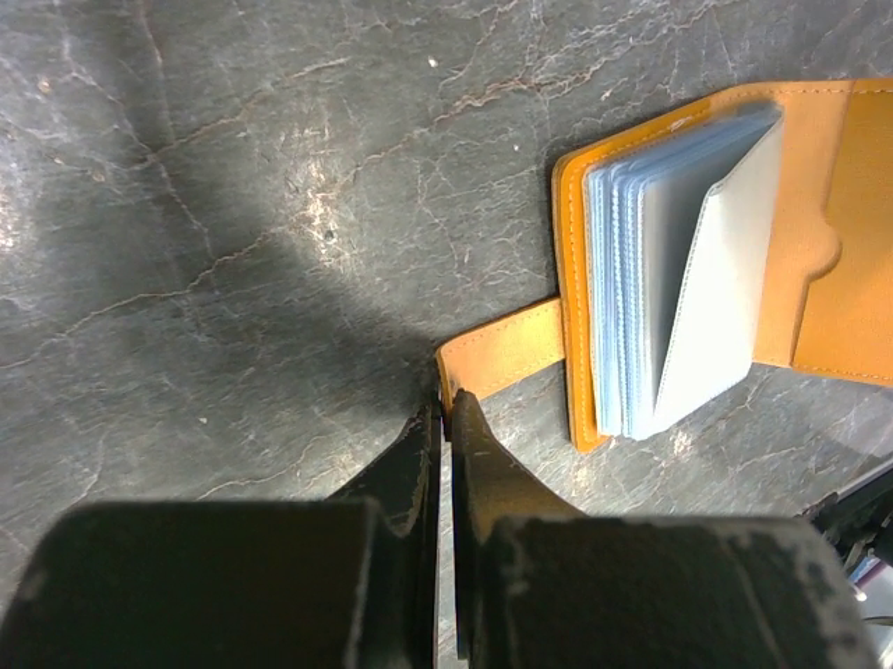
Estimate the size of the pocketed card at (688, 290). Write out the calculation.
Actual size: about 8.7 cm
Edges: (682, 131), (693, 409)
Apparent size = sqrt((693 - 682)^2 + (409 - 131)^2) = 278 px
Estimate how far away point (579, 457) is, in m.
0.199
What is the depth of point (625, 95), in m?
0.142
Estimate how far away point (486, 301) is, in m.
0.148
